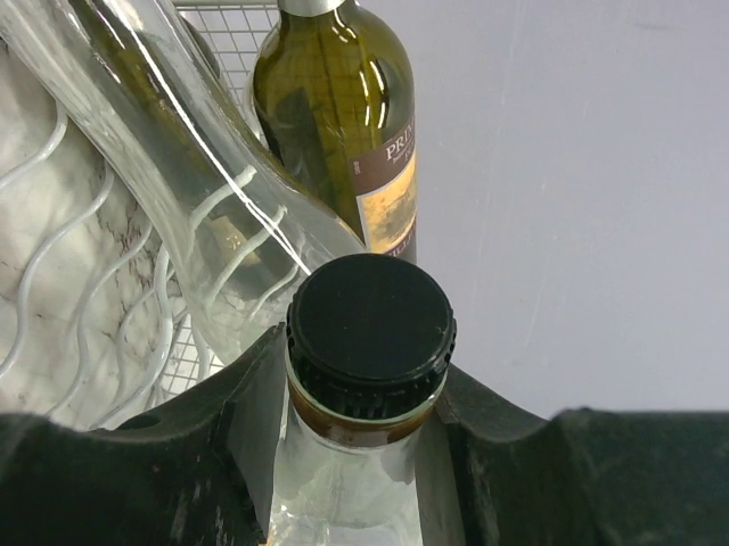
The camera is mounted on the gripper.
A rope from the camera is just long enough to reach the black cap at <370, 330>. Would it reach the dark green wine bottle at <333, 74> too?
no
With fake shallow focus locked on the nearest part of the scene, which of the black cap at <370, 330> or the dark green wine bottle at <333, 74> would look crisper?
the black cap
